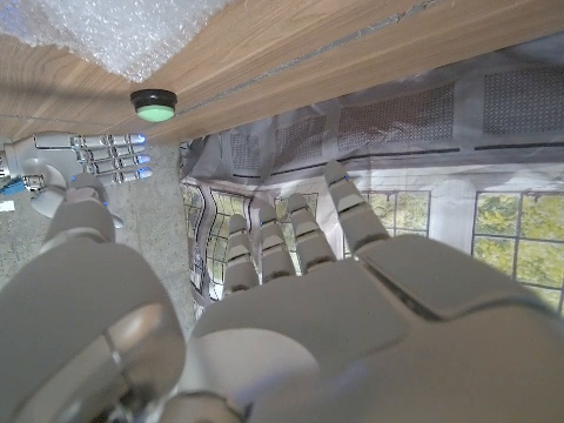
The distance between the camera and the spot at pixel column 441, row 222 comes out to fifty-five centimetres.
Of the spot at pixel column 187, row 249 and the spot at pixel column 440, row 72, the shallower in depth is the spot at pixel column 440, row 72.
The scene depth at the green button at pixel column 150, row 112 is forty-seven centimetres.
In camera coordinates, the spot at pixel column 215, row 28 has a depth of thirty-one centimetres.
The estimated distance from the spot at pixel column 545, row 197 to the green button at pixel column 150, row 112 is sixty-seven centimetres.
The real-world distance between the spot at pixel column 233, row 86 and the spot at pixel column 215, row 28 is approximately nineteen centimetres.
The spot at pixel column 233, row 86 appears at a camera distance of forty-nine centimetres.
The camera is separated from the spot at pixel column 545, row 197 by forty-nine centimetres.
